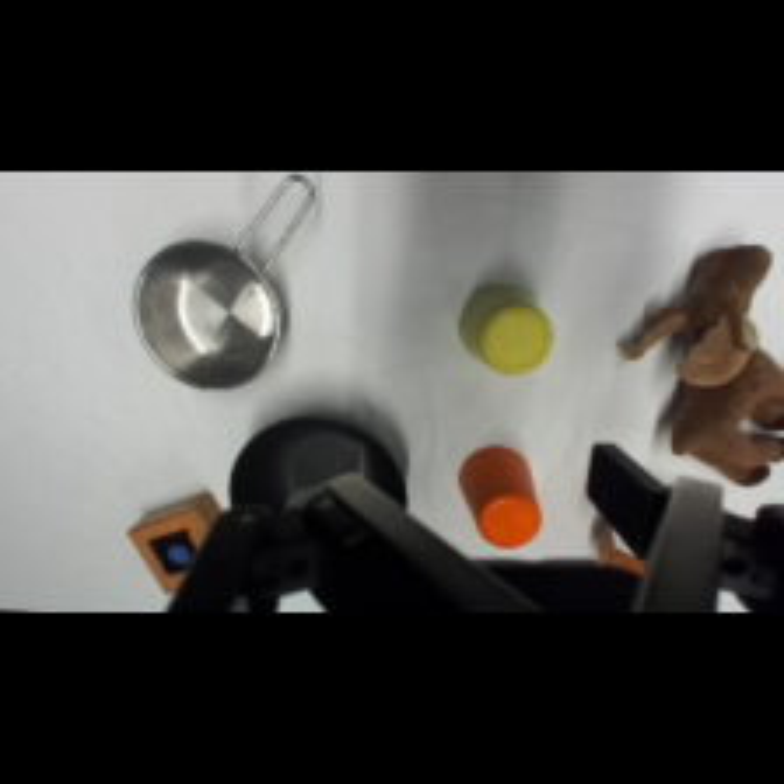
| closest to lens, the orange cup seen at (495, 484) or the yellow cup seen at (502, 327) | yellow cup |
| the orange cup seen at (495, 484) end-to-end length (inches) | 4 |
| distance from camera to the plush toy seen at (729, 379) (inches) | 14 |
